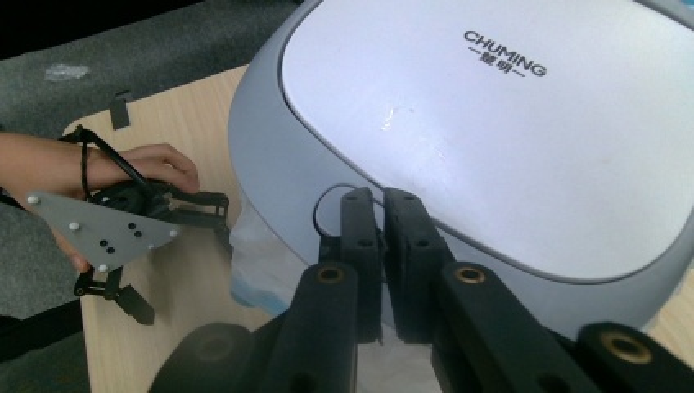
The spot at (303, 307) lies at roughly 61 millimetres from the camera.
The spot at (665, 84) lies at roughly 132 millimetres from the camera.
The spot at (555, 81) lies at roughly 132 millimetres from the camera.
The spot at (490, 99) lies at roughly 127 millimetres from the camera.
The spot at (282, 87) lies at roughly 147 millimetres from the camera.
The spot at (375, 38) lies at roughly 149 millimetres from the camera.
